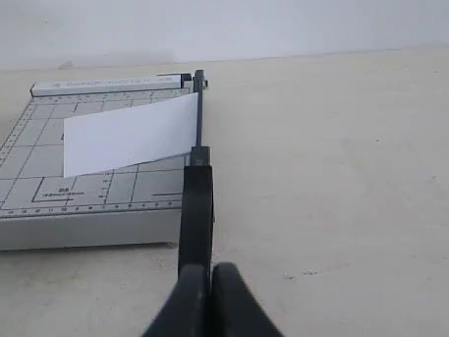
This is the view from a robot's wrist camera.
<question>If the grey gridded trimmer board seen at (x=22, y=204) were shoved to the right across the picture, would it head toward the middle or the edge?</question>
<answer>the middle</answer>
<question>Drag the grey gridded trimmer board seen at (x=22, y=204) horizontally toward the nearest side edge of the frame. Which of its sides is at the front, left or right?</question>
<answer>left</answer>
